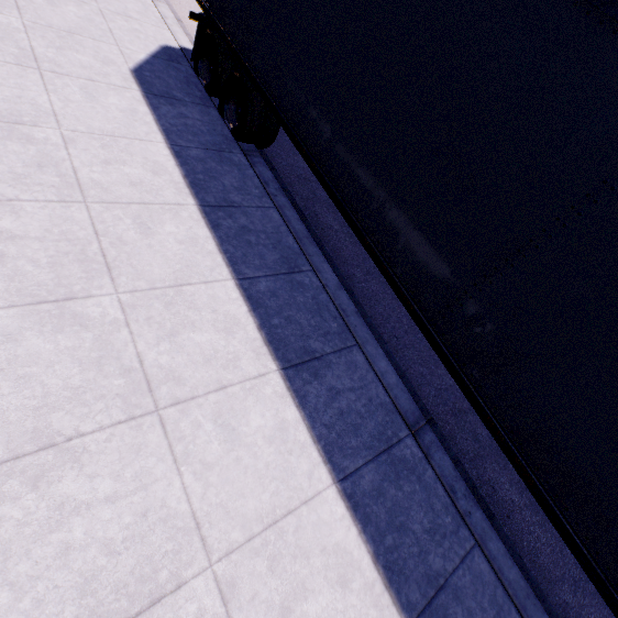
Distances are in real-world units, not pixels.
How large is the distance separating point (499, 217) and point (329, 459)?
9.05 feet

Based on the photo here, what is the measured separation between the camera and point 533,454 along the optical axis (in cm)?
309

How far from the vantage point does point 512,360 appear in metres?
3.10

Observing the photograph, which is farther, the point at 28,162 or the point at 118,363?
the point at 28,162

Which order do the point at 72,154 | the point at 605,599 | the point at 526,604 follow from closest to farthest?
the point at 605,599 → the point at 526,604 → the point at 72,154

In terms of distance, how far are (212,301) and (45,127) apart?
117 inches

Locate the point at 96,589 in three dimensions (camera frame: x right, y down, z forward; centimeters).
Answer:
(-135, 179, 230)

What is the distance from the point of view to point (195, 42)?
6654 millimetres

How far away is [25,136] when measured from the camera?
4106 mm

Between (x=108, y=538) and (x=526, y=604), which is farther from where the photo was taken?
(x=526, y=604)

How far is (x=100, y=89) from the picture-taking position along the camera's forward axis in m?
5.19

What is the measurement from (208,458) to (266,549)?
856mm

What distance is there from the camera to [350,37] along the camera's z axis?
153 inches

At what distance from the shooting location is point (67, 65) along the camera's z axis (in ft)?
16.9

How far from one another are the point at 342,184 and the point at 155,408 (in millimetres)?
3217

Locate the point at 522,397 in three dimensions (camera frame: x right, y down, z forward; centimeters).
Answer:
(193, 79, 309)

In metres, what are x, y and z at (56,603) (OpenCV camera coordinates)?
(-1.52, 1.78, 2.20)

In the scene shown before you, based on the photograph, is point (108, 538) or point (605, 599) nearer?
point (108, 538)

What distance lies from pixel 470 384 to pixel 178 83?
6736 millimetres

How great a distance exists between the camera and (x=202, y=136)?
567cm

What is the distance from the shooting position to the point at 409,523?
3482 millimetres

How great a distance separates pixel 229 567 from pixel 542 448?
277 centimetres

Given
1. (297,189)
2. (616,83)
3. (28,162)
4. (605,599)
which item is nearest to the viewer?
(616,83)
